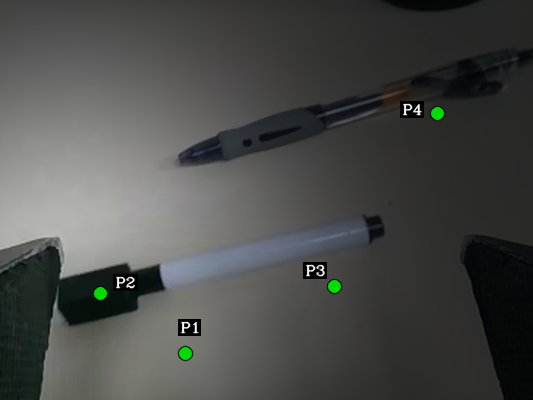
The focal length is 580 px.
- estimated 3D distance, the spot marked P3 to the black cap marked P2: 69 millimeters
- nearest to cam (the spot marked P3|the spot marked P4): the spot marked P3
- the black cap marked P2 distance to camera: 170 millimeters
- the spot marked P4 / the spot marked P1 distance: 122 millimeters
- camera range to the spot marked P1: 159 millimeters
